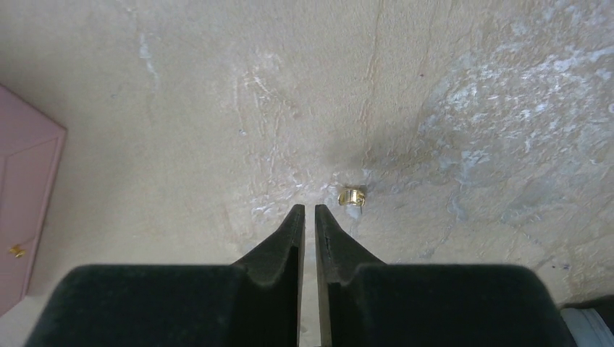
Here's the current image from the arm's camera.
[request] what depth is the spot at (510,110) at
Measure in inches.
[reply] The camera depth at the spot at (510,110) is 5.4 inches.
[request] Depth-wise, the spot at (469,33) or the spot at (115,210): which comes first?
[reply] Comparing the spot at (469,33) and the spot at (115,210), the smaller distance from the camera belongs to the spot at (469,33).
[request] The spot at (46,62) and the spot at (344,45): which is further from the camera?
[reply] Between the spot at (344,45) and the spot at (46,62), the one that lies farther from the camera is the spot at (46,62).
